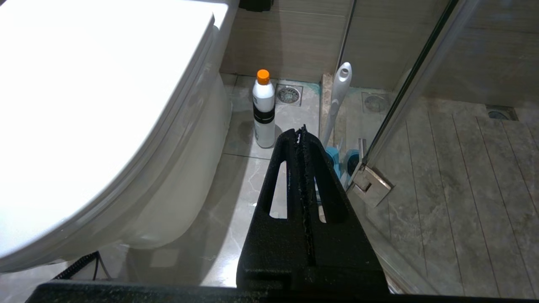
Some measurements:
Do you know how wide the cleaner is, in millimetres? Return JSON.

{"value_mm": 62}

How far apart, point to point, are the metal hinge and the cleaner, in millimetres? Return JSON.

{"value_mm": 379}

